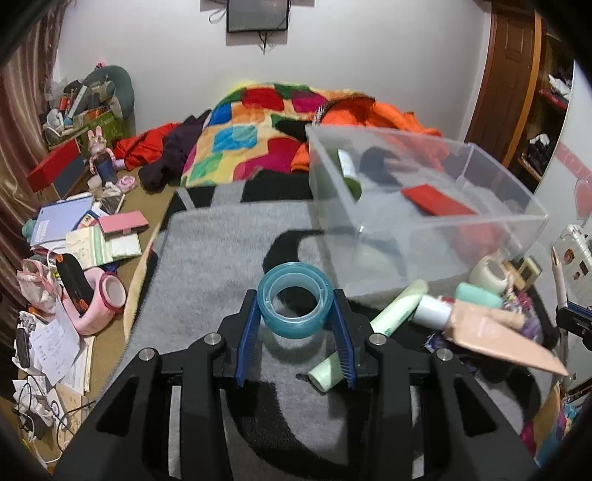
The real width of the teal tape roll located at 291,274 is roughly 3.8 centimeters.
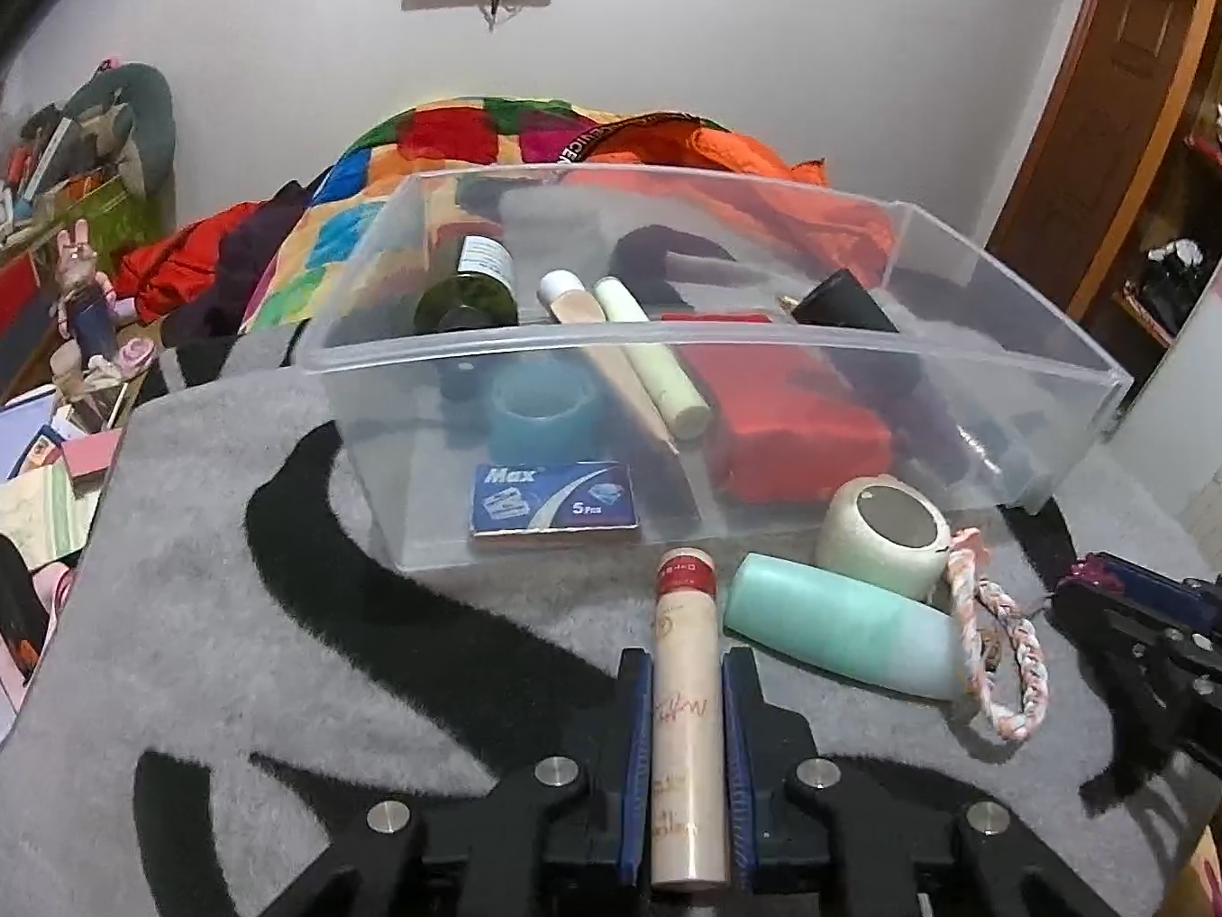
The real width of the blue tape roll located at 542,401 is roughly 2.4 centimeters.
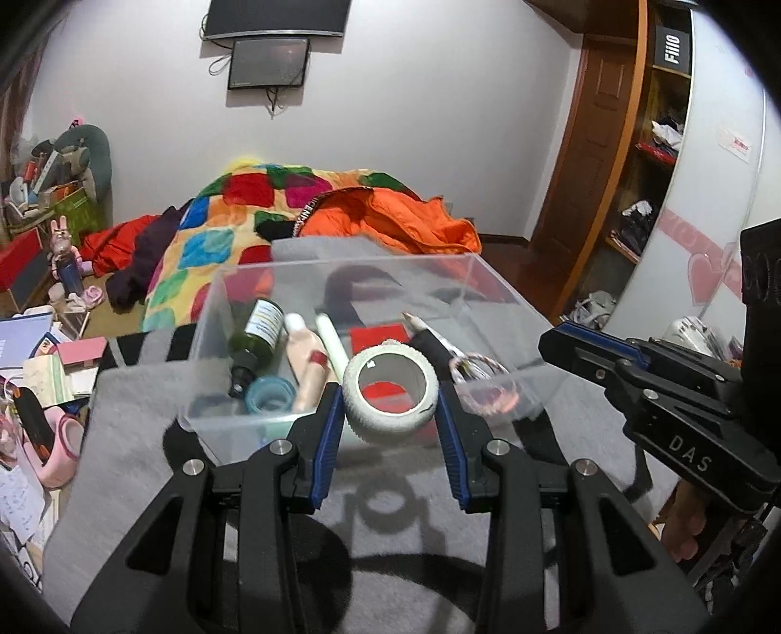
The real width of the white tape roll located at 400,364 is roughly 3.6 centimeters.
